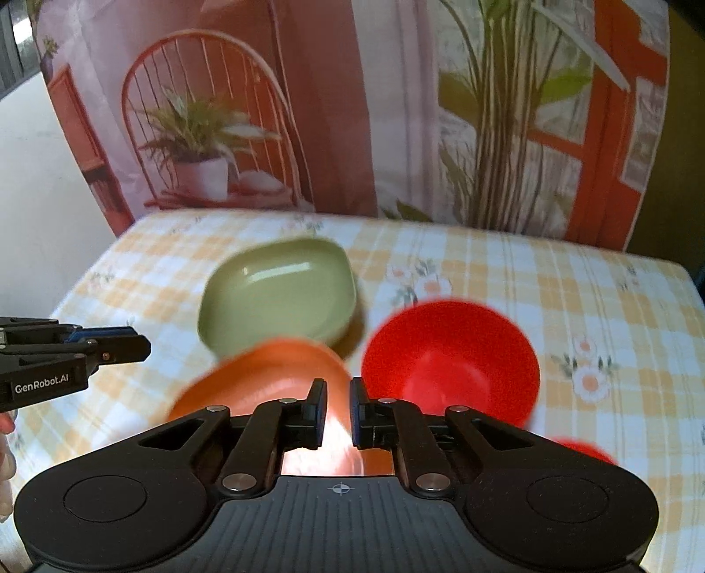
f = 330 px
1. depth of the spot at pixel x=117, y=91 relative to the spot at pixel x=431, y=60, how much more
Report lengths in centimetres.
15.4 cm
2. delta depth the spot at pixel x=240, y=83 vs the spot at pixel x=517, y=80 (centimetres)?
13.0 cm
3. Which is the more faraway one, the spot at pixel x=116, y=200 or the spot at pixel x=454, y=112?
the spot at pixel x=116, y=200
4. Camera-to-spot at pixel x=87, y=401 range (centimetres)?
28.0 cm
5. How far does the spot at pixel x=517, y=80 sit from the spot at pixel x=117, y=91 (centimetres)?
71.5 cm
